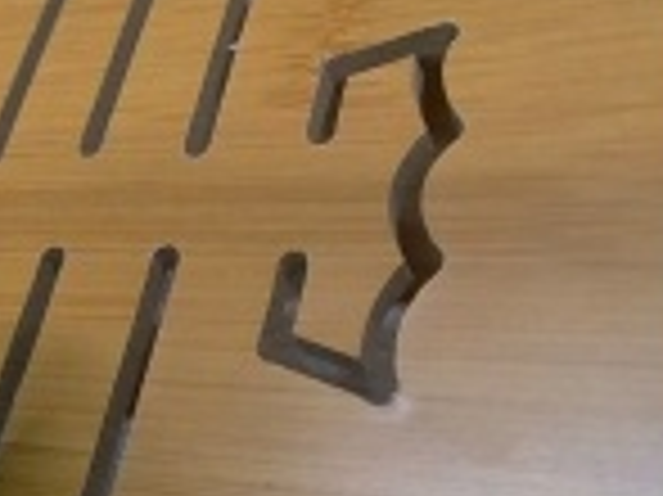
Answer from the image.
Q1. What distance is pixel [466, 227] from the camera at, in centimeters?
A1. 9.5 centimeters

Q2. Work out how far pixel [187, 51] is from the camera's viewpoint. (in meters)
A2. 0.125 meters

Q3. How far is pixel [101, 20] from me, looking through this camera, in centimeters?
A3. 13.7 centimeters

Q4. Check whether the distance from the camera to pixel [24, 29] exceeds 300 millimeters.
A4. no

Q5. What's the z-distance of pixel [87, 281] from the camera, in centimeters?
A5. 10.4 centimeters

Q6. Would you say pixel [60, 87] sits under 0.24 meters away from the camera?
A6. yes

